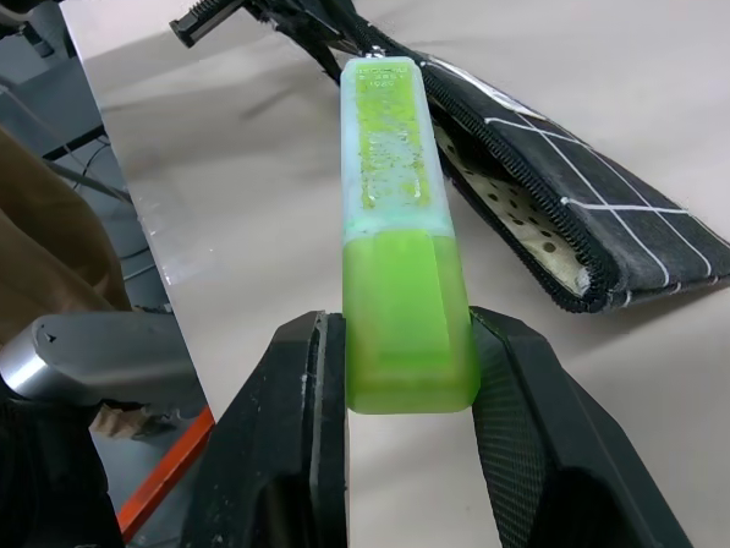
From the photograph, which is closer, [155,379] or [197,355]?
[197,355]

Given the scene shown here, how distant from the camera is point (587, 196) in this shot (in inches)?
5.58

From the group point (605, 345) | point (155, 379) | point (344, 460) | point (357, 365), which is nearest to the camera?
point (344, 460)

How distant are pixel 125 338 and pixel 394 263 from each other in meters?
0.421

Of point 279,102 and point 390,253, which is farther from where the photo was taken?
point 279,102

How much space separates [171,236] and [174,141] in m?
0.089

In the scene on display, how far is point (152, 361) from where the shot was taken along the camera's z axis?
0.448 meters

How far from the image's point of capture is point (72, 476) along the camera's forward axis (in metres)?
0.315

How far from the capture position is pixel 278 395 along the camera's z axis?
0.215ft

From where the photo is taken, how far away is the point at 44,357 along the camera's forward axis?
36.7cm

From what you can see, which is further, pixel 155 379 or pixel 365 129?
pixel 155 379

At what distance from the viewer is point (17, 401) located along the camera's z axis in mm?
331

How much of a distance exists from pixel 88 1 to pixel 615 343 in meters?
0.577

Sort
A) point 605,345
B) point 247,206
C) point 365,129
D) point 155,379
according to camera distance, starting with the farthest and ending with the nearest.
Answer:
point 155,379 > point 247,206 > point 605,345 > point 365,129

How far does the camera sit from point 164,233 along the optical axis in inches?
10.91

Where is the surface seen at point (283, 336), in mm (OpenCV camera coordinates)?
(-14, 10, 80)

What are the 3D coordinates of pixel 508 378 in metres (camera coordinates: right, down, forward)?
(0.022, 0.016, 0.073)

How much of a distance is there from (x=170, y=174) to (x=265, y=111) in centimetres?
7.7

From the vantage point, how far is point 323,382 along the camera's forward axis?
0.233ft

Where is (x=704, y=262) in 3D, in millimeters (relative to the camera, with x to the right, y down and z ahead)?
(117, -4, 167)

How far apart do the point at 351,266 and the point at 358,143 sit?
0.037 metres

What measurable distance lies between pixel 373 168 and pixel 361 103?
0.025 m

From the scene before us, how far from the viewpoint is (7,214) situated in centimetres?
66.3
